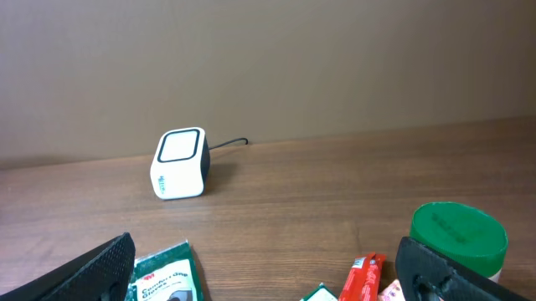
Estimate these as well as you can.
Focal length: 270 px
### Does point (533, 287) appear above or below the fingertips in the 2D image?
below

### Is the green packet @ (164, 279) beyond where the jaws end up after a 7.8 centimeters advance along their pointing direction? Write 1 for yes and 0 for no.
1

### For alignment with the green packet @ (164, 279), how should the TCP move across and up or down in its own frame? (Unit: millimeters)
left by 110 millimeters / down by 178 millimeters

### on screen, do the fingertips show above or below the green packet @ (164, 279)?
above

